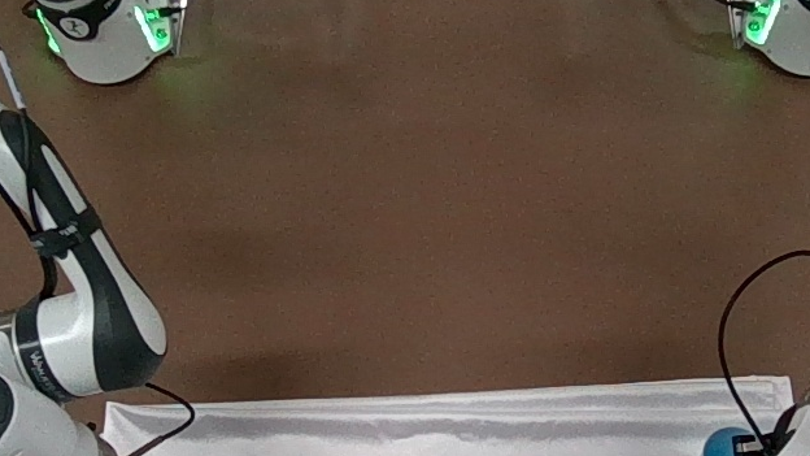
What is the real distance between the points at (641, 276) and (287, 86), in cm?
59.2
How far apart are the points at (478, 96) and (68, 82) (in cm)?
61.1
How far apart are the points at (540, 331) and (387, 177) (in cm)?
31.4
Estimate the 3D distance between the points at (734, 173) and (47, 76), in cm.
102.3
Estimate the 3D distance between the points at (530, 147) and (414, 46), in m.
0.242
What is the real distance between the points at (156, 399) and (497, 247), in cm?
49.3
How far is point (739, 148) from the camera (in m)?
1.207
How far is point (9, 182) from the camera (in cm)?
69.2
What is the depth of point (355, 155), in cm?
122.4
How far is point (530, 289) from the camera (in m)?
1.144
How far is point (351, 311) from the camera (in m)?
1.145
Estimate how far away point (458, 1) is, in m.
1.303
